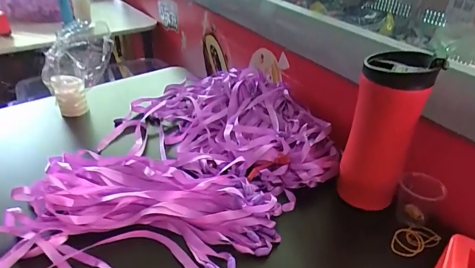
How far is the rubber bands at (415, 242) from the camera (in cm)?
41.2
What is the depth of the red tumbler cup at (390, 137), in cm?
41.1
